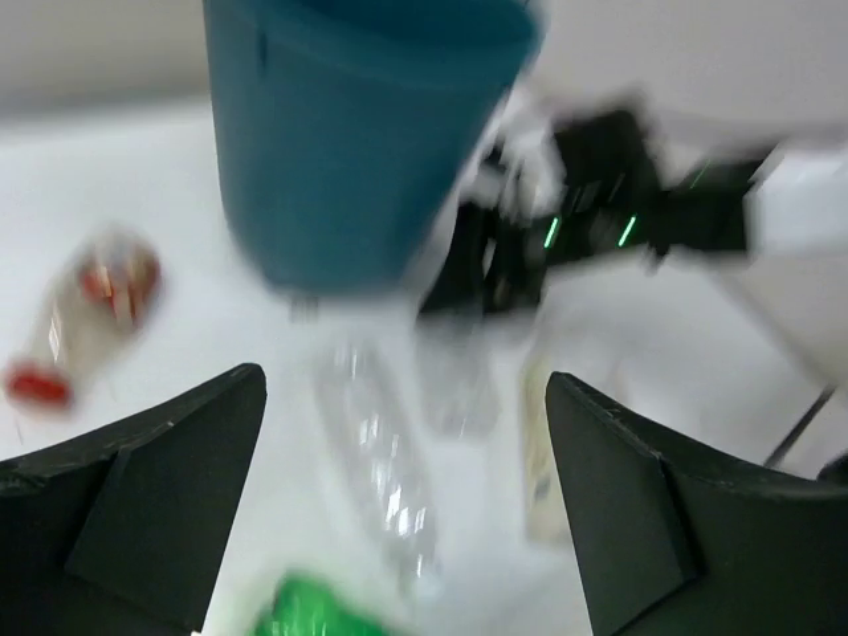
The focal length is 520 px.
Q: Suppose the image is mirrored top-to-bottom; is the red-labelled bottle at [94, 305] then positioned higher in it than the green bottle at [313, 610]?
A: no
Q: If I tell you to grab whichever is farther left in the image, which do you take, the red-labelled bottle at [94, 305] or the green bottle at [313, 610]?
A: the red-labelled bottle
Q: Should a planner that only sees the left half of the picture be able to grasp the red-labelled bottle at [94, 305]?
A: yes
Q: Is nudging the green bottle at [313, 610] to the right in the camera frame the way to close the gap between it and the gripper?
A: yes
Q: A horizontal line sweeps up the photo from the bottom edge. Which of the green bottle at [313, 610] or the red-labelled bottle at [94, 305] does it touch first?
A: the green bottle
